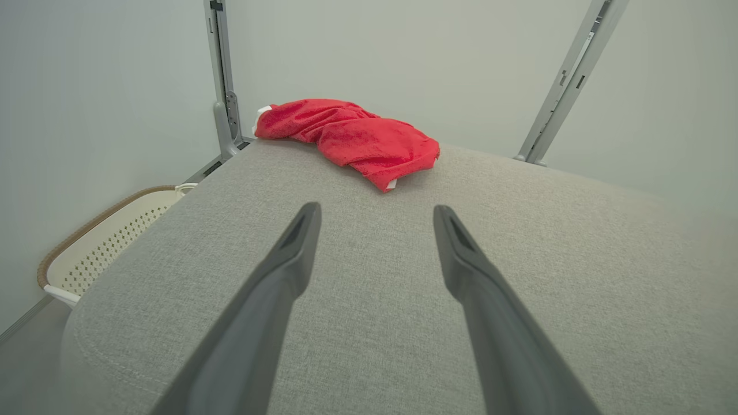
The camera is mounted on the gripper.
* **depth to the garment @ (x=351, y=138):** 38.3 cm.
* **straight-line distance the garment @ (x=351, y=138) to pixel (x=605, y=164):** 89.7 cm.
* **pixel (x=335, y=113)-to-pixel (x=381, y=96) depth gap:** 47.2 cm.
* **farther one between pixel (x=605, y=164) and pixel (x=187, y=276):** Pixel (x=605, y=164).
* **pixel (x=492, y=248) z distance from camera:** 31.5 cm.
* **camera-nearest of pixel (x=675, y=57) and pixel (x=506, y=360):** Pixel (x=506, y=360).
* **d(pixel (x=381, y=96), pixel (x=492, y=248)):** 67.7 cm.
